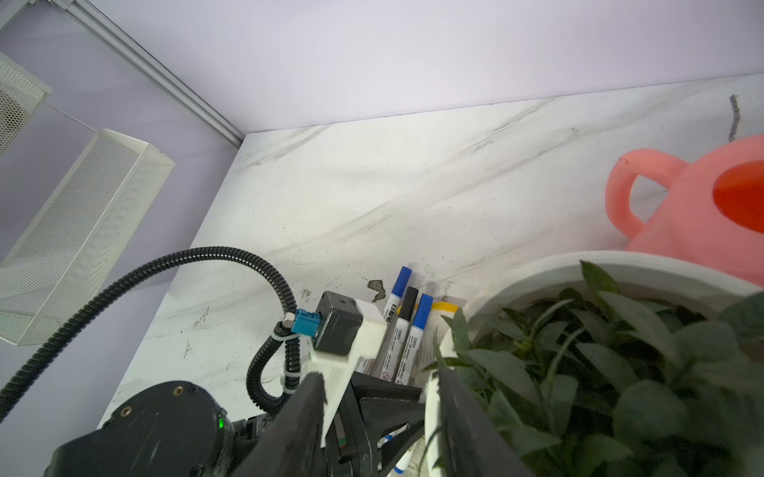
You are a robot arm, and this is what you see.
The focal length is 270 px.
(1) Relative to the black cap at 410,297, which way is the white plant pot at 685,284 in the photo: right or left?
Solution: right
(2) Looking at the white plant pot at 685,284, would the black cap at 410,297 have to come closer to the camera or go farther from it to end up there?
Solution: closer
